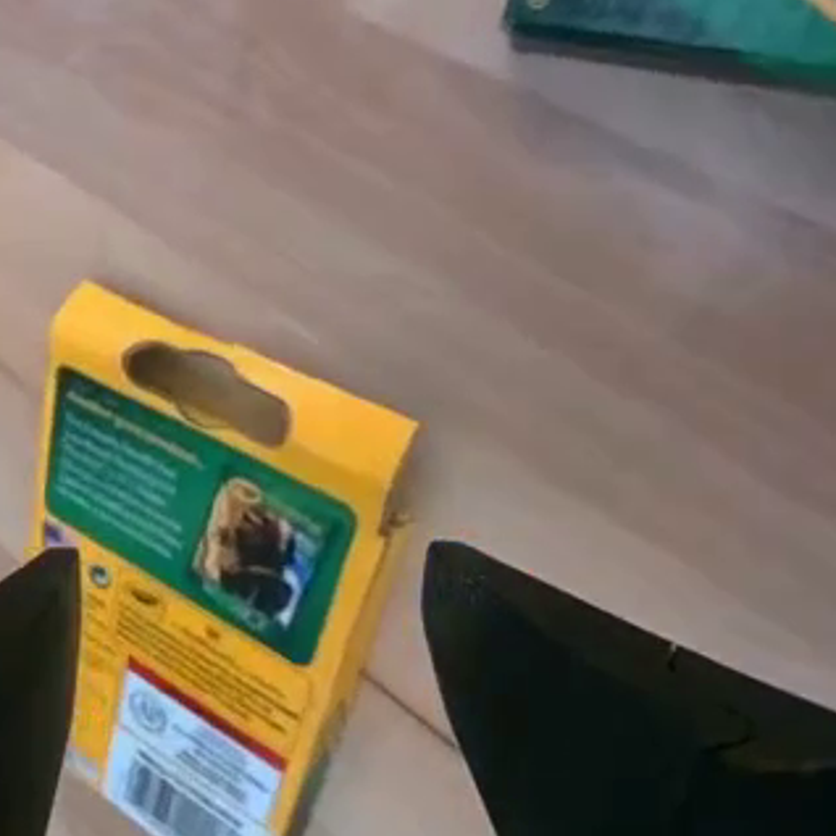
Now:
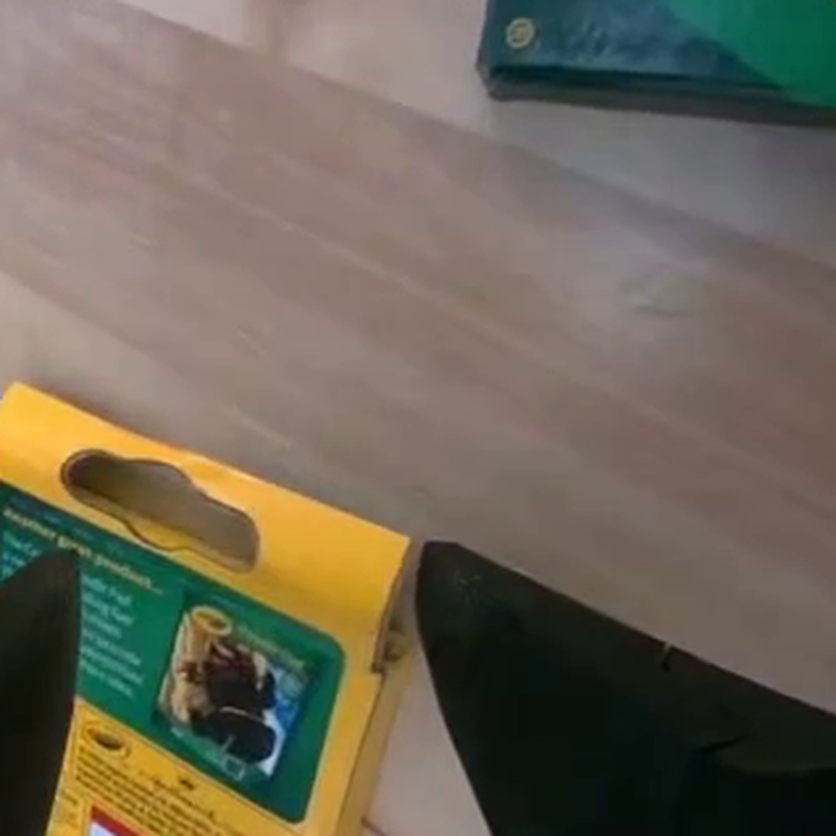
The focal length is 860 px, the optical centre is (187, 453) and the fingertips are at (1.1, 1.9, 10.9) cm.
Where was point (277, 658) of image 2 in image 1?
[299, 523]
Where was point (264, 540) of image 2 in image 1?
[295, 421]
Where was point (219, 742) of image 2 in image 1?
[244, 597]
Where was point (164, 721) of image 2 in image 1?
[197, 580]
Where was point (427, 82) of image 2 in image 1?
[460, 33]
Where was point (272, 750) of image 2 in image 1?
[288, 603]
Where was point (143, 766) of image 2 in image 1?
[175, 618]
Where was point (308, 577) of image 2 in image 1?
[330, 454]
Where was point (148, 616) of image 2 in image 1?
[190, 487]
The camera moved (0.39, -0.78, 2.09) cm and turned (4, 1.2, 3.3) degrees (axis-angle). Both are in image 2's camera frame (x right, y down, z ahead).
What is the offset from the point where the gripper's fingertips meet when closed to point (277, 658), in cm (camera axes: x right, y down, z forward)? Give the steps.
Same point in image 1: (299, 523)
Lens distortion: small
With the camera's turn undone = (299, 523) rotated by (-4, -1.2, -3.3) degrees = (287, 577)
Parallax in y = 577 - 658 = -81 px
Pixels from centre = 577 - 453 = 124 px
Depth = (focal length * move down - pixels from centre * move ahead) / parallax = (860 * (-0.78) - 124 * 2.09) / (-81) = (-670.8 - 259.16) / (-81) = -929.96 / (-81) = 11.5 cm
Right of the camera = (x - centre x) * depth / focal length = (277 - 187) * 11.5 / 860 = 1.2 cm
Down from the camera = (y - centre y) * depth / focal length = (658 - 453) * 11.5 / 860 = 2.7 cm
From the fingertips = (right, down, depth) - fingertips = (1.2, 2.7, 11.5) - (1.1, 1.9, 10.9) = (0.1, 0.8, 0.6) cm
If I closed now, would that point be between the fingertips? maybe
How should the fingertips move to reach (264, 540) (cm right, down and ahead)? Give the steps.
Same point in image 1: (295, 421)
Lens distortion: small
With the camera's turn undone = (295, 421) rotated by (-4, -1.2, -3.3) degrees = (276, 475)
Parallax in y = 475 - 540 = -65 px
Pixels from centre = 475 - 453 = 22 px
Depth = (focal length * move down - pixels from centre * move ahead) / parallax = (860 * (-0.78) - 22 * 2.09) / (-65) = (-670.8 - 45.98) / (-65) = -716.78 / (-65) = 11.0 cm
Right of the camera = (x - centre x) * depth / focal length = (264 - 187) * 11.0 / 860 = 1.0 cm
Down from the camera = (y - centre y) * depth / focal length = (540 - 453) * 11.0 / 860 = 1.1 cm
From the fingertips = (right, down, depth) - fingertips = (1.0, 1.1, 11.0) - (1.1, 1.9, 10.9) = (-0.1, -0.8, 0.1) cm
If I closed now, would that point be between the fingertips? yes
